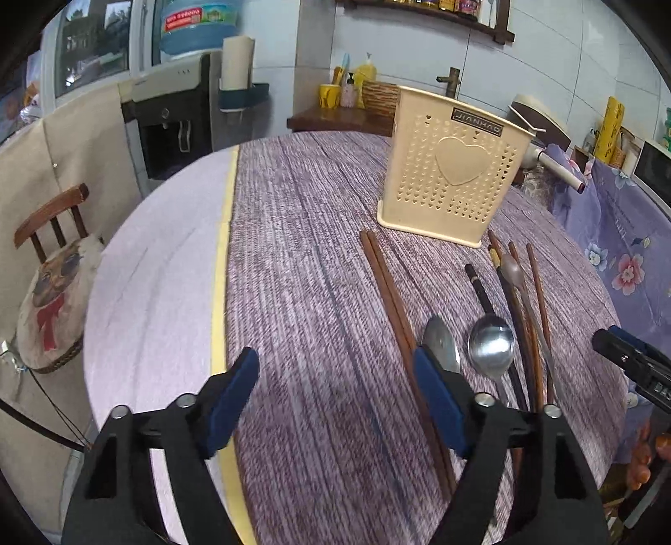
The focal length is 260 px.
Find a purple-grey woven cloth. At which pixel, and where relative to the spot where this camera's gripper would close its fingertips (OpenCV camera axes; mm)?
(302, 260), offset (-30, -54, 100)

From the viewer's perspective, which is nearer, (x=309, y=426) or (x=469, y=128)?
(x=309, y=426)

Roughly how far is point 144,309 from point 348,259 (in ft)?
0.623

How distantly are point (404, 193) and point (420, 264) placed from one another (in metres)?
0.075

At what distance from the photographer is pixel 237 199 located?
0.296 metres

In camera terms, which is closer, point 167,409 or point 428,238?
point 167,409

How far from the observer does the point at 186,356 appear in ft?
0.503

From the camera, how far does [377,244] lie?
256 mm

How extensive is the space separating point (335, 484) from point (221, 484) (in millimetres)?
66

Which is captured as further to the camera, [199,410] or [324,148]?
[324,148]

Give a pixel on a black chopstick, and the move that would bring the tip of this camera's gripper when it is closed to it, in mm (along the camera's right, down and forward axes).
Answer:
(482, 294), offset (141, -23, 87)

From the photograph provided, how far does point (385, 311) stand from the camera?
0.199 m

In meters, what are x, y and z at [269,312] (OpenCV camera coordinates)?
(-0.050, 0.024, 0.188)

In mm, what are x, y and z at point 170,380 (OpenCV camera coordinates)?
(-113, 67, 139)

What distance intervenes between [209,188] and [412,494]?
39.6cm

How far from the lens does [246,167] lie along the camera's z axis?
36.8cm

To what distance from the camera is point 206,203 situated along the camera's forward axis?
0.937 feet

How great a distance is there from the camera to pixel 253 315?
0.604ft

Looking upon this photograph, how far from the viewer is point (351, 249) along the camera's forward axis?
9.77 inches
